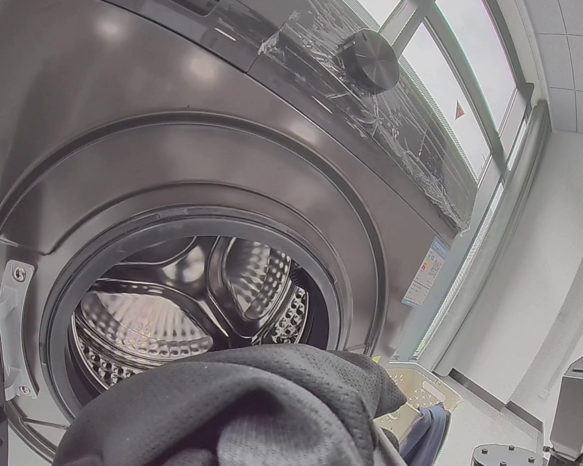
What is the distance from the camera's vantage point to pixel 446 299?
5.832 feet

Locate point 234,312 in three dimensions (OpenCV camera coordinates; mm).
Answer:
(-133, 178, 563)

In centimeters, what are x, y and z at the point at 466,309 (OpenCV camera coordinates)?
(142.9, 59.4, 170.4)

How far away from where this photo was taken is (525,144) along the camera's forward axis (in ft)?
5.469

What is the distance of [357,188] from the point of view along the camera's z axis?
0.826 feet

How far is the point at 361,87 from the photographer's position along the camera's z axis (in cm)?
21.4

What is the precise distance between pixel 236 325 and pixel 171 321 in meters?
0.152

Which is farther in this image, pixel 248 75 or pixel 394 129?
pixel 394 129

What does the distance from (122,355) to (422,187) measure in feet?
2.002

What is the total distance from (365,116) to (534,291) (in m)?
2.318

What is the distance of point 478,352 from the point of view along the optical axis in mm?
1644

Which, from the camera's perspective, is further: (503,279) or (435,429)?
(503,279)

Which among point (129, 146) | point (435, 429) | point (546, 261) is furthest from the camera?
point (546, 261)

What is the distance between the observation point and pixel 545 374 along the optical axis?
1.275 m

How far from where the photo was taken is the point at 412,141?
0.259m

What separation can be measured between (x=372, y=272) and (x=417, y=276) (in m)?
0.094

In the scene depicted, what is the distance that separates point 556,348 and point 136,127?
9.202 feet

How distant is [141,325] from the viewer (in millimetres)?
467

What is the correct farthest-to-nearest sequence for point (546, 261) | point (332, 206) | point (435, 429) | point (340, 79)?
1. point (546, 261)
2. point (435, 429)
3. point (332, 206)
4. point (340, 79)

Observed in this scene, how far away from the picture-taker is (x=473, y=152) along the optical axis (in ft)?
5.241

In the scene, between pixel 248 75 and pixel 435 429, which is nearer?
pixel 248 75

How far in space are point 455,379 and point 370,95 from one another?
97.82 inches

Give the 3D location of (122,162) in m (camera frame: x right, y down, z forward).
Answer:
(-0.120, -0.053, 0.169)
